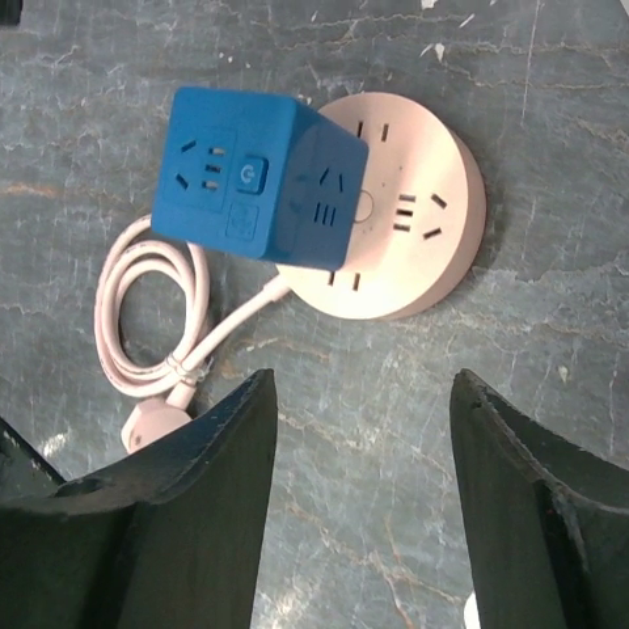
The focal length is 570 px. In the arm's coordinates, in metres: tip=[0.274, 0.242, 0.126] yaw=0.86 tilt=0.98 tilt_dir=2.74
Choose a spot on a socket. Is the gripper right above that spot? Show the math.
Socket: pixel (413, 254)
Spot straight below the gripper: (477, 359)
Offset right in the image ≈ -0.019 m
Offset up in the image ≈ 0.045 m
Image right, in the arm's axes = (cos(yaw), sin(yaw)) = (cos(0.86), sin(0.86)) = (0.652, 0.758)
Image up, in the arm's axes = (-sin(yaw), cos(yaw)) = (-0.758, 0.652)
Move = offset right * image right + offset up * image up = -0.019 * (0.652, 0.758) + 0.045 * (-0.758, 0.652) = (-0.046, 0.015) m
Goal = tip + move = (0.274, 0.242) + (-0.046, 0.015) = (0.228, 0.257) m
Length of the move = sqrt((-0.046)^2 + 0.015^2) = 0.048 m
Lined up (within 0.02 m)? 0.048 >= 0.02, so no
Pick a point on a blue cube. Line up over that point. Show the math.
Blue cube: pixel (257, 177)
Spot straight below the gripper: (477, 359)
Offset right in the image ≈ -0.055 m
Offset up in the image ≈ 0.067 m
Image right, in the arm's axes = (cos(yaw), sin(yaw)) = (cos(0.86), sin(0.86)) = (0.652, 0.758)
Image up, in the arm's axes = (-sin(yaw), cos(yaw)) = (-0.758, 0.652)
Move = offset right * image right + offset up * image up = -0.055 * (0.652, 0.758) + 0.067 * (-0.758, 0.652) = (-0.087, 0.002) m
Goal = tip + move = (0.274, 0.242) + (-0.087, 0.002) = (0.187, 0.244) m
Length of the move = sqrt((-0.087)^2 + 0.002^2) = 0.087 m
Lined up to begin with (within 0.02 m)? 0.087 >= 0.02, so no
